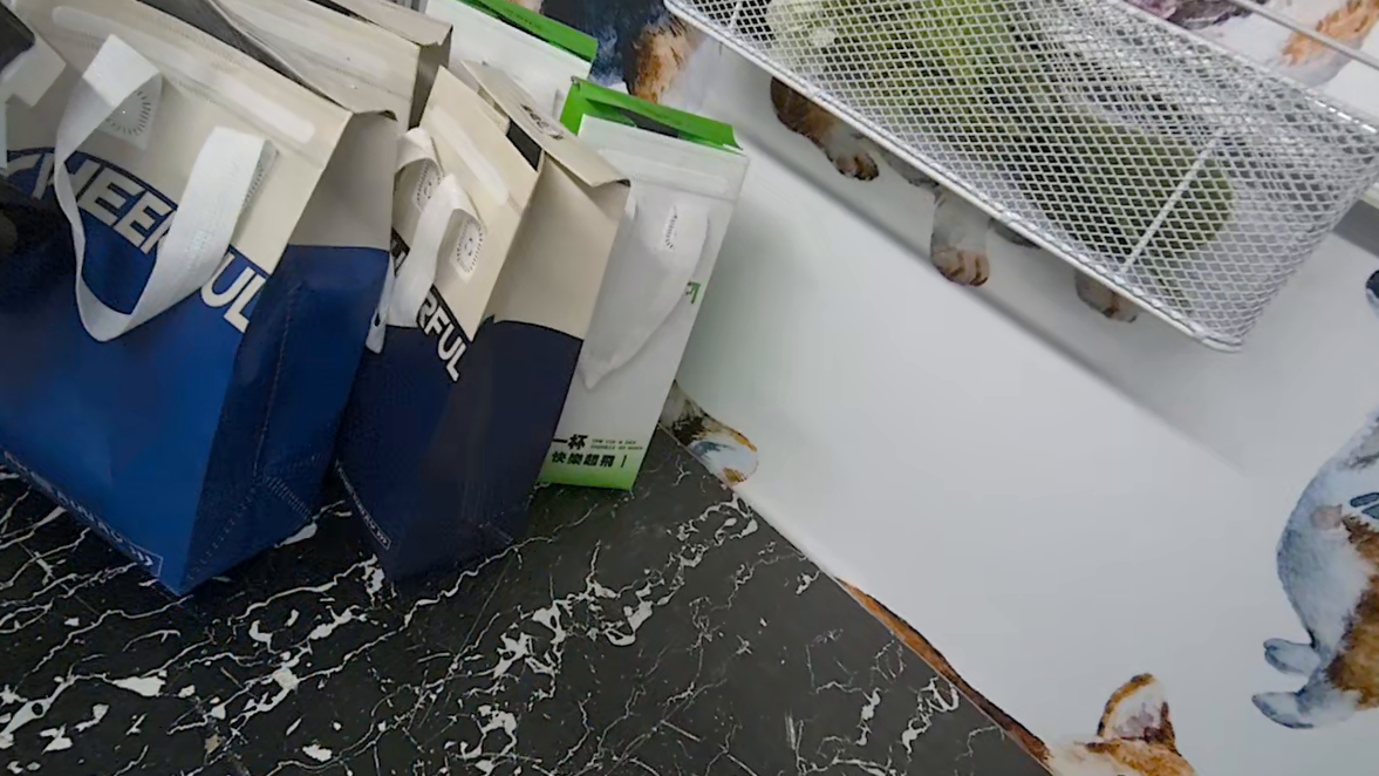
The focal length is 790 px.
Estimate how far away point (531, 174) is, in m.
0.380
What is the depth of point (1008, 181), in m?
0.419
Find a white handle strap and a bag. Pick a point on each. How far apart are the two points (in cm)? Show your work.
White handle strap: at (115, 75), depth ≈ 36.0 cm
Bag: at (155, 354), depth ≈ 38.7 cm
Offset in the image plane ≈ 11.6 cm
Depth offset = 38.7 − 36.0 = 2.7 cm
Straight-line distance = √(offset in the image plane² + depth offset²) = √(11.6² + 2.7²) = 11.9 cm
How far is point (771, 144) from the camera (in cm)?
62.9
